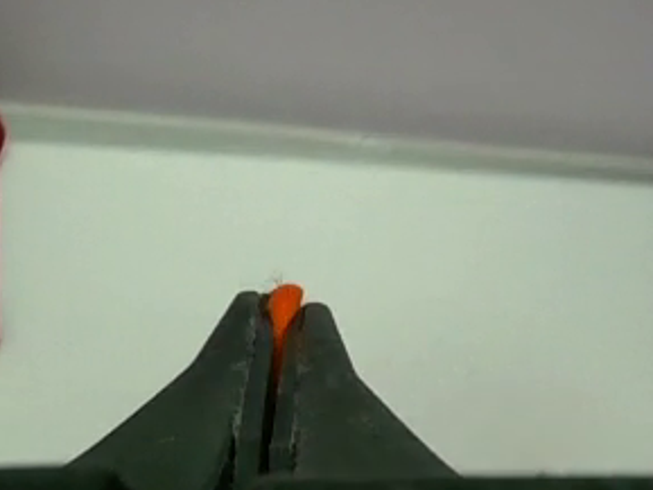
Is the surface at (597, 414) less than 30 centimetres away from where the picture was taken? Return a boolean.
False
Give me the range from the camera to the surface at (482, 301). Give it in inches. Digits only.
27.0
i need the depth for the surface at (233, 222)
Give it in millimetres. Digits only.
664
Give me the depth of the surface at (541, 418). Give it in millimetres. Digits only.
637
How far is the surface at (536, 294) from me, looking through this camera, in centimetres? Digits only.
70.5
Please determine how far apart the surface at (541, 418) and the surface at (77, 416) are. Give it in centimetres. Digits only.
32.1
